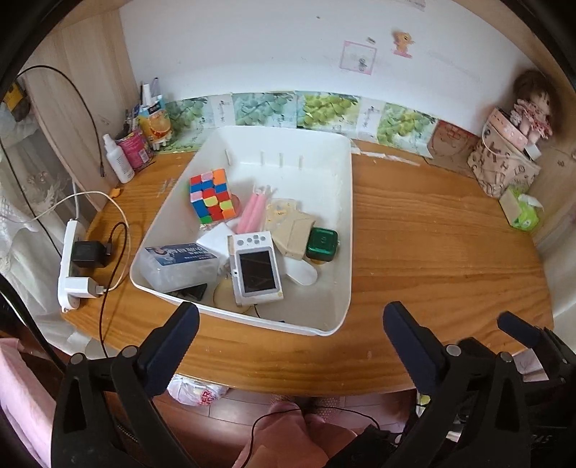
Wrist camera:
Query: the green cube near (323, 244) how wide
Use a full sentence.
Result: The true width of the green cube near (323, 244) is 39 mm.
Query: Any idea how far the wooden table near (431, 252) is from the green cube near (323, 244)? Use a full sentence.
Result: The straight-line distance between the wooden table and the green cube near (323, 244) is 209 mm.
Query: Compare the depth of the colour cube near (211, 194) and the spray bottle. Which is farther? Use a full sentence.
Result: As for the colour cube near (211, 194) and the spray bottle, the farther away is the spray bottle.
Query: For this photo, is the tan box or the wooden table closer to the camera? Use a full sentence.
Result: Comparing the tan box with the wooden table, the nearer to the camera is the tan box.
